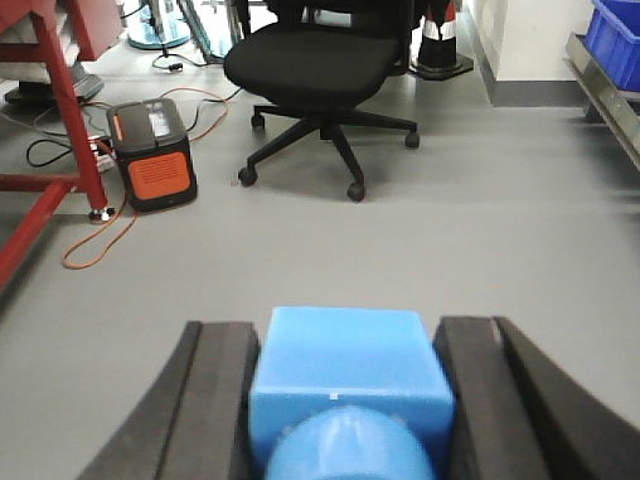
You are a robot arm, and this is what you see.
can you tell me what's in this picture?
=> a gripper is holding a blue object above a grey floor, with a black office chair, a black and orange device with cables, a red frame and a blue bin further back.
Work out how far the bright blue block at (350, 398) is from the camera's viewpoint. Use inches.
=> The bright blue block at (350, 398) sits about 3.6 inches away.
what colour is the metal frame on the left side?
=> it's red.
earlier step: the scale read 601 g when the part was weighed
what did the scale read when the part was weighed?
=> it read 601 g.
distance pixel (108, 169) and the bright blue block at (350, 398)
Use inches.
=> Around 87.0 inches, point to point.
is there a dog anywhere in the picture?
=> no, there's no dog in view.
